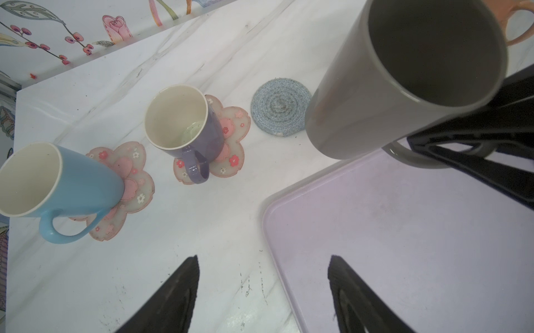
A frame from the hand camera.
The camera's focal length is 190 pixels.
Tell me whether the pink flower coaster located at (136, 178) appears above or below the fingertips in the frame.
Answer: The pink flower coaster located at (136, 178) appears above the fingertips in the frame.
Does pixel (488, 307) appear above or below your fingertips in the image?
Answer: In the image, pixel (488, 307) is below the fingertips.
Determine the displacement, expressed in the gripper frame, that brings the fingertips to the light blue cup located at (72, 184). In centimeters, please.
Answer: The TCP reaches the light blue cup located at (72, 184) after a tool-frame translation of 23 centimetres to the left, 4 centimetres down and 13 centimetres forward.
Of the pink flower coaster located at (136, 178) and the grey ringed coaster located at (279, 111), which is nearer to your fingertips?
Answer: Go with the grey ringed coaster.
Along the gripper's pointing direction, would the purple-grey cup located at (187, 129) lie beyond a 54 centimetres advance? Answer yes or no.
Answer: No.
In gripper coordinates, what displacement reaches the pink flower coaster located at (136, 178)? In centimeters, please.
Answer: The hand-frame displacement from the fingertips to the pink flower coaster located at (136, 178) is 22 centimetres to the left, 8 centimetres down and 21 centimetres forward.
